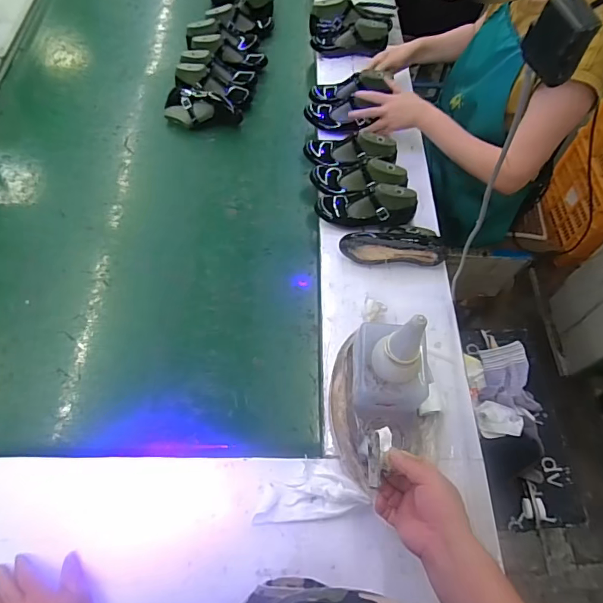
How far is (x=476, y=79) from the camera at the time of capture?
966 millimetres

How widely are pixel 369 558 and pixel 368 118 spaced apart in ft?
2.805

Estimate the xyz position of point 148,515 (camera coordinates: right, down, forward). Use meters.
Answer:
(-0.226, 0.317, 0.644)

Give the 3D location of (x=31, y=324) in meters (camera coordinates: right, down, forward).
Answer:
(-0.520, 0.045, 0.840)

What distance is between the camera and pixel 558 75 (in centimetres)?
36.2

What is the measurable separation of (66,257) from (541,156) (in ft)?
3.279

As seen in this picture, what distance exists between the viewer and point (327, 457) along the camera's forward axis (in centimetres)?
68.9

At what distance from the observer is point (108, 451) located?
73.2cm

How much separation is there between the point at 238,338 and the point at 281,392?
0.436 feet

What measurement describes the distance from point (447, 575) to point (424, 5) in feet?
5.908

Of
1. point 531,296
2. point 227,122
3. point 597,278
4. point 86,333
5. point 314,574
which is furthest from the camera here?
point 531,296

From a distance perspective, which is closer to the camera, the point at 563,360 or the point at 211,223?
the point at 211,223

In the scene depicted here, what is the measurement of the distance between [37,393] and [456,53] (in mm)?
1213

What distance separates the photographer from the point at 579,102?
0.788 m

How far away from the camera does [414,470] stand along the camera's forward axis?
52.0cm

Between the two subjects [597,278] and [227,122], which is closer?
[227,122]

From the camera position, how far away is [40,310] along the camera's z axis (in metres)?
0.854

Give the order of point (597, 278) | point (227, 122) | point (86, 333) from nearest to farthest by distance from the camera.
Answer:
point (86, 333) < point (227, 122) < point (597, 278)

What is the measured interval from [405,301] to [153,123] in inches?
31.08

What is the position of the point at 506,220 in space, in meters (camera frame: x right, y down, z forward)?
(0.534, -0.211, 1.132)

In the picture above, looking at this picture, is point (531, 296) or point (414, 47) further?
point (531, 296)

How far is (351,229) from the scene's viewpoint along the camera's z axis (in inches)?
35.55

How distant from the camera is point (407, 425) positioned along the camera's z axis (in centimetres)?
68.2
